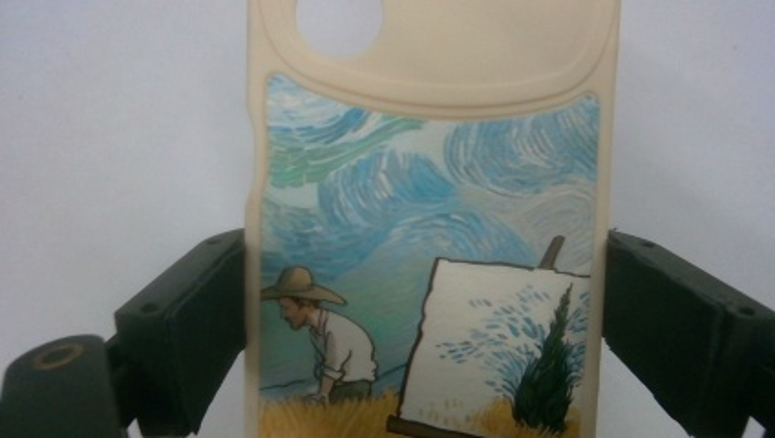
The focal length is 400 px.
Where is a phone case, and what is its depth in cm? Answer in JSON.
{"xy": [426, 229], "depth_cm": 7.3}
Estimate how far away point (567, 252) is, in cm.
7.5
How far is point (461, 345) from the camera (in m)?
0.07
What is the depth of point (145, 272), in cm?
15.0
